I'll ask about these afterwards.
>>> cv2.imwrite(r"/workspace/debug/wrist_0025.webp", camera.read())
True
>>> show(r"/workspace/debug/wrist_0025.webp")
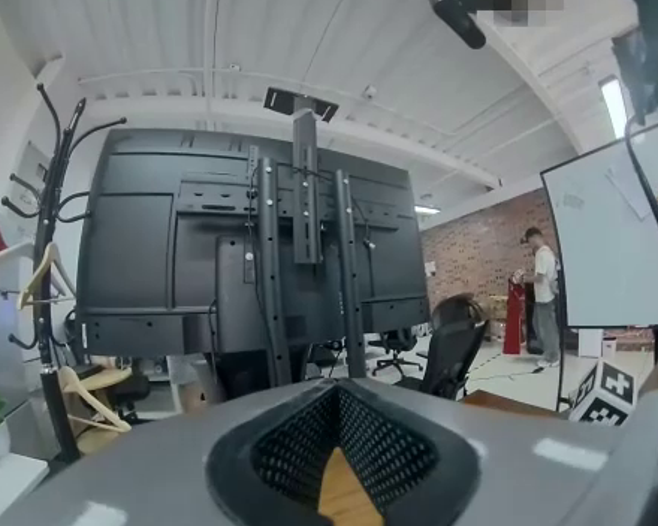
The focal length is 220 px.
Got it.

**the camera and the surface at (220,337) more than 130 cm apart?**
No

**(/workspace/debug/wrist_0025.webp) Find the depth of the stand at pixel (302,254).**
58.7 cm

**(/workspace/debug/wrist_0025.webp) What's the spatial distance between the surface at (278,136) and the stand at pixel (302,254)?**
230.1 cm

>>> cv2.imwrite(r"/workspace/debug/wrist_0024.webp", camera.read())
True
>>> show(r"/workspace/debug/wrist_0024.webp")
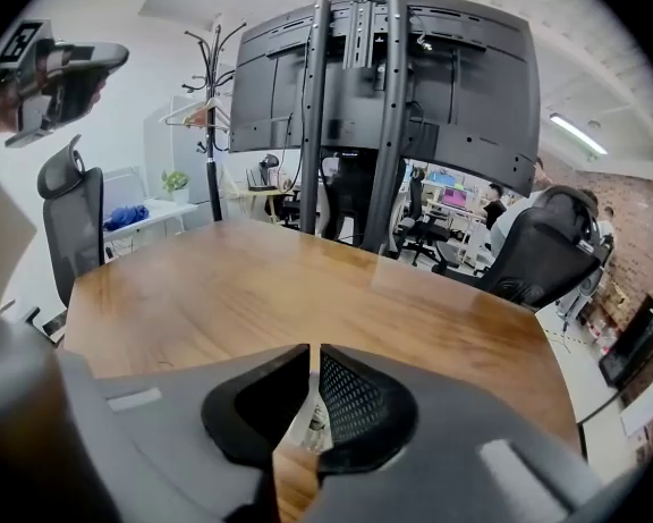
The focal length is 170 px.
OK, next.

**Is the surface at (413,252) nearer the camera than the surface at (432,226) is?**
No

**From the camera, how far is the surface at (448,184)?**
228.5 cm

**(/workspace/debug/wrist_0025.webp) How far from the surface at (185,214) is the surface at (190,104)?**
194.7 cm

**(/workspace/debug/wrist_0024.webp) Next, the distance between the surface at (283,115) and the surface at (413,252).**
236.9 cm

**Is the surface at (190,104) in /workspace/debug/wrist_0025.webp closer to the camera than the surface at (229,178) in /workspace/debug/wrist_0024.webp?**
No

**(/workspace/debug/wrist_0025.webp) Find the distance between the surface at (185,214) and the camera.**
50.3 cm

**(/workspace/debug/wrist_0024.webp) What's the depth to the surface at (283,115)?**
50.2 cm

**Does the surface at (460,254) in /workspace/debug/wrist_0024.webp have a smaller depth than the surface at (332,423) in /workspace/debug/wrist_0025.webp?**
No

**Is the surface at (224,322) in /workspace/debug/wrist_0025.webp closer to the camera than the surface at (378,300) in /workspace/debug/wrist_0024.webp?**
No

